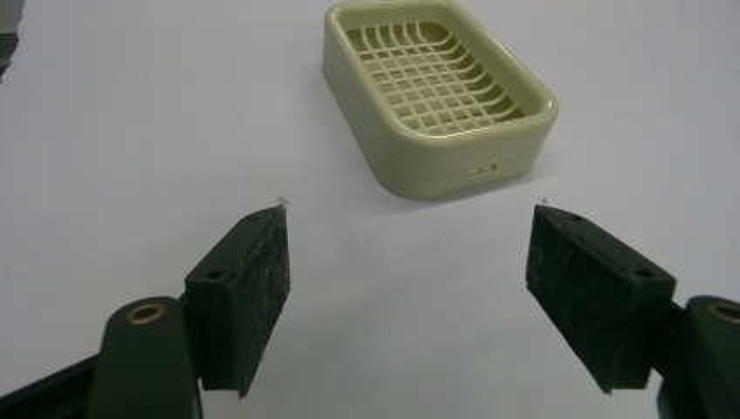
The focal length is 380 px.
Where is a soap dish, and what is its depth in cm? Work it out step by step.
Pixel: (437, 91)
Endpoints: (352, 129), (507, 50)
Size in the image = √((507 - 352)² + (129 - 50)²) = 174 px
True size ≈ 9.2 cm
Depth = focal length × true size / size in the image = 380 × 9.2 / 174 = 20.1 cm
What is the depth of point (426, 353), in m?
0.13
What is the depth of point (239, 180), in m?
0.17
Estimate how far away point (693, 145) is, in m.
0.21
